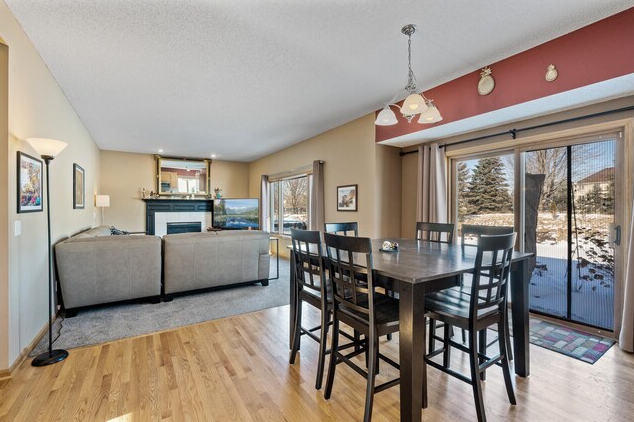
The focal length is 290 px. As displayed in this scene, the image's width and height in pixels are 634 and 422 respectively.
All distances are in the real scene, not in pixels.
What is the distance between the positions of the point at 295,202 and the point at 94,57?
15.8ft

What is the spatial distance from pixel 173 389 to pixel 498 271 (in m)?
2.31

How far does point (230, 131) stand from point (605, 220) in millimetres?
5473

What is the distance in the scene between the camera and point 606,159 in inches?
115

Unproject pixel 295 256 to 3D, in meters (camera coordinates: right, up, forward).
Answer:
(-0.18, -0.37, 2.39)

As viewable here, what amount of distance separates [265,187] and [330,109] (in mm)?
4038

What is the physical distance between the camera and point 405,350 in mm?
1619

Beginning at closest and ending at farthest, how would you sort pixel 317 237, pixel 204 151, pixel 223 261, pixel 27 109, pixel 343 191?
pixel 317 237
pixel 27 109
pixel 223 261
pixel 343 191
pixel 204 151

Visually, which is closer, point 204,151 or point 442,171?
point 442,171

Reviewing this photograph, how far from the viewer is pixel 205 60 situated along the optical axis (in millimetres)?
2925

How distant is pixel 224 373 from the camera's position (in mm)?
2251

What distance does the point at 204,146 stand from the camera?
272 inches

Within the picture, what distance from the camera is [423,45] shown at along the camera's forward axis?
2.64 m

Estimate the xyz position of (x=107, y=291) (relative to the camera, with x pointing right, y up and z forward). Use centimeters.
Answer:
(-249, -95, 349)

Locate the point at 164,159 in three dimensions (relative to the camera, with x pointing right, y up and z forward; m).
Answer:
(-4.15, 1.40, 7.99)

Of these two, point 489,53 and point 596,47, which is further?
point 489,53

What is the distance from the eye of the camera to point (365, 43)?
8.54ft

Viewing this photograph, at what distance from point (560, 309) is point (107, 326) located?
487 cm

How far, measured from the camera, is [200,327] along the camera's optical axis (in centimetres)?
309

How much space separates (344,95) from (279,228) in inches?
182

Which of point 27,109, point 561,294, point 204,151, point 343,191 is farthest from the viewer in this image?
point 204,151

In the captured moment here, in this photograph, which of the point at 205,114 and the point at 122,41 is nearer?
the point at 122,41

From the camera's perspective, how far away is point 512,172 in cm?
364
